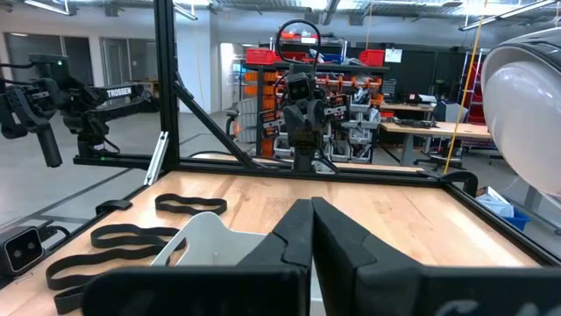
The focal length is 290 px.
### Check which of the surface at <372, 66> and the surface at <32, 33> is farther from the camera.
the surface at <32, 33>

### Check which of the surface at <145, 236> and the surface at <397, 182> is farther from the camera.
the surface at <397, 182>

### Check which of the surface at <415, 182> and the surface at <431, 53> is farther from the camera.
the surface at <431, 53>

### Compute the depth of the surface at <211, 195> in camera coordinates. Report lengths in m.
0.617 m

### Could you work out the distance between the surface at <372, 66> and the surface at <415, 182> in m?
1.591 m

